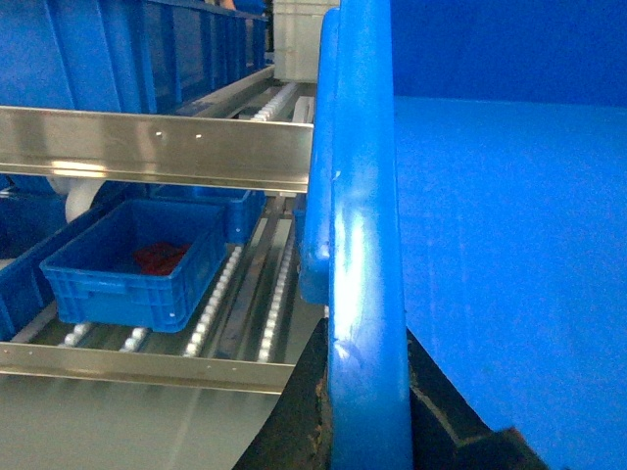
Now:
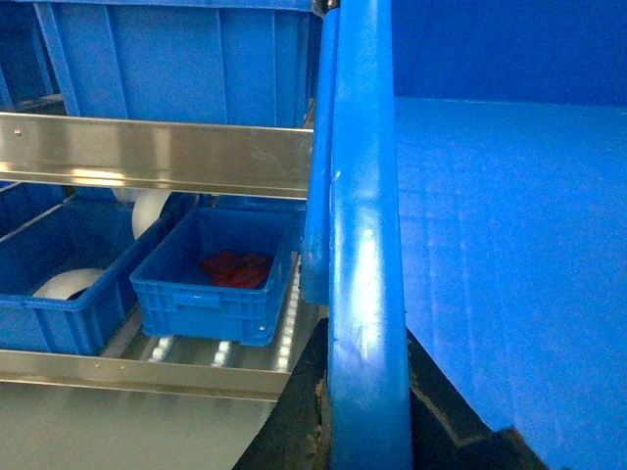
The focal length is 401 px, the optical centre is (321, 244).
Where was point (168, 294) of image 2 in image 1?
[76, 281]
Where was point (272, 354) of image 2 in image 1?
[184, 341]
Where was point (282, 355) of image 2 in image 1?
[193, 342]
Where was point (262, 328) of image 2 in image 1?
[172, 315]
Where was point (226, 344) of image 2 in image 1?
[140, 330]
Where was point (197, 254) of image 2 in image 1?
[130, 244]
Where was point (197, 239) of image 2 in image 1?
[130, 230]
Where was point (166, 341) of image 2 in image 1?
[81, 327]
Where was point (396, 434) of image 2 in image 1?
on the gripper
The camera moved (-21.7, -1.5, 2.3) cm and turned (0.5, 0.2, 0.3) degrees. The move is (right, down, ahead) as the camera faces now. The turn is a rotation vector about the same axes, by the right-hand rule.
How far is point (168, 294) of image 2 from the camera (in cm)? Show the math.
Match in image 1: (76, 281)
Lens distortion: small
Without the rotation = (76, 281) rotated by (-0.5, -0.2, -0.3) degrees = (74, 286)
Shift in x = 74 - 168 = -94 px
Pixels from centre = 74 - 321 = -247 px
Depth = (focal length · move right - pixels from centre · move ahead) / shift = (401 · (-21.7) - (-247) · 2.3) / (-94) = (-8701.7 - (-568.1)) / (-94) = -8133.6 / (-94) = 86.5 cm
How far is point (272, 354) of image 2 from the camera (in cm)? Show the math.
Match in image 1: (184, 341)
Lens distortion: small
Without the rotation = (184, 341) rotated by (-0.5, -0.2, -0.3) degrees = (183, 346)
Shift in x = 183 - 272 = -89 px
Pixels from centre = 183 - 321 = -138 px
Depth = (focal length · move right - pixels from centre · move ahead) / shift = (401 · (-21.7) - (-138) · 2.3) / (-89) = (-8701.7 - (-317.4)) / (-89) = -8384.3 / (-89) = 94.2 cm
